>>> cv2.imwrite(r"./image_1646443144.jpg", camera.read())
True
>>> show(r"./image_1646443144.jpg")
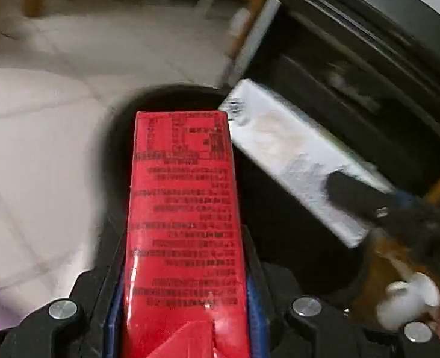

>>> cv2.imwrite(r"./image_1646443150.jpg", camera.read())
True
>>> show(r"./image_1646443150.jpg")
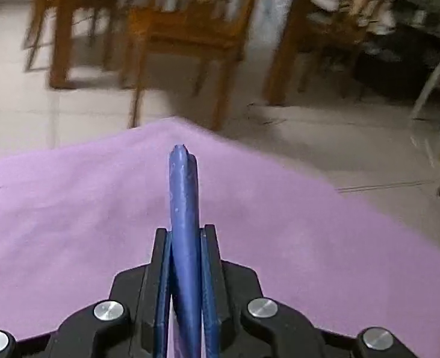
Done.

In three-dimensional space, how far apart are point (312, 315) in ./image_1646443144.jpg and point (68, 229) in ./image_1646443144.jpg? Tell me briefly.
roughly 1.11 m

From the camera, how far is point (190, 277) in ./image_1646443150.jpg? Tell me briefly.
0.11 m.

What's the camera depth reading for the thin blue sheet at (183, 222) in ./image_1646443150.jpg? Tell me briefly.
Roughly 0.12 m from the viewpoint.

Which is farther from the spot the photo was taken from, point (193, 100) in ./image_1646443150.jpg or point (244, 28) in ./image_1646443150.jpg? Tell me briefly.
The more distant is point (193, 100) in ./image_1646443150.jpg.

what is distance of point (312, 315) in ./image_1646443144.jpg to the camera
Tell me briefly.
Depth: 0.07 m.

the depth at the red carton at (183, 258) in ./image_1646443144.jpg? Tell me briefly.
It's 0.09 m away.

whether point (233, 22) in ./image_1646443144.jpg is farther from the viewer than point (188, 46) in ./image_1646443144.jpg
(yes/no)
Yes.

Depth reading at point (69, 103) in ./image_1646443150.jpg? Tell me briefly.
The camera is 1.74 m from point (69, 103) in ./image_1646443150.jpg.

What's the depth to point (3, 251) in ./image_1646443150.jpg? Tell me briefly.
It's about 0.19 m away.

